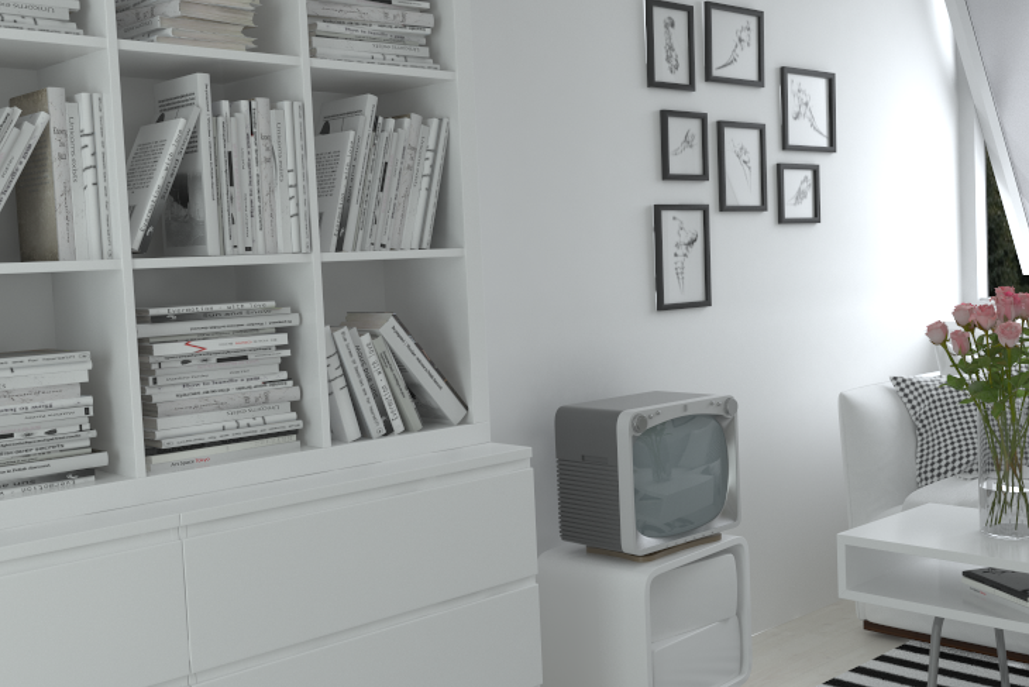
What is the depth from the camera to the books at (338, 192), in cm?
259.7
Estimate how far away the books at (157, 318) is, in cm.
239.9
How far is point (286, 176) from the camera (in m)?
2.459
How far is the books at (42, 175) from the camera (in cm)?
220.0
